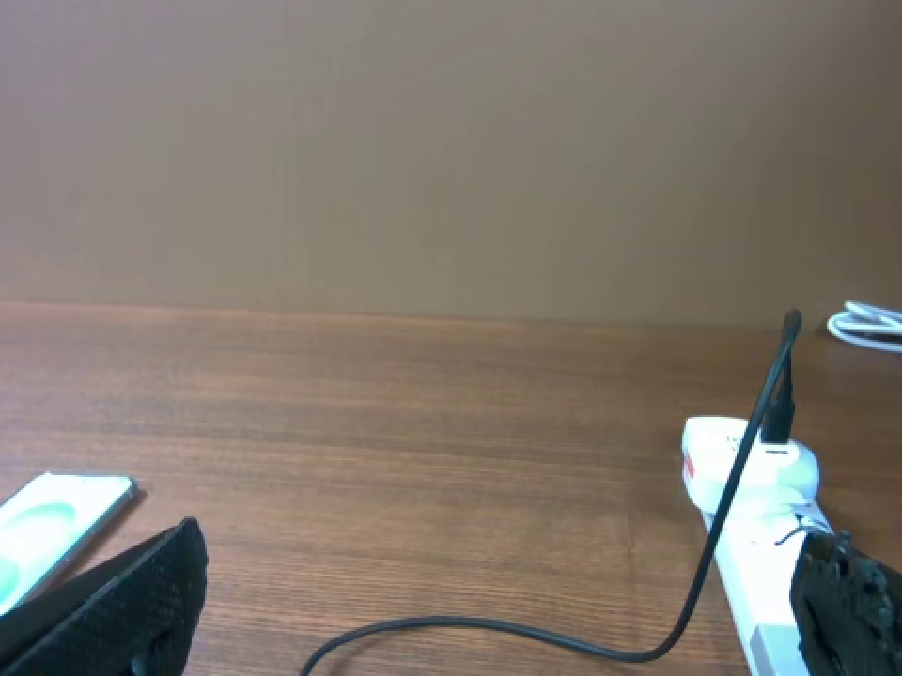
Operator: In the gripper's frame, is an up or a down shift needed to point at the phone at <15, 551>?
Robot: It's down.
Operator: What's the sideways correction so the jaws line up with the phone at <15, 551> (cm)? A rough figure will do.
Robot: 27 centimetres to the left, approximately.
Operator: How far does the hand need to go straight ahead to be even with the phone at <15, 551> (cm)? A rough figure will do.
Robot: Roughly 18 centimetres ahead of the tips.
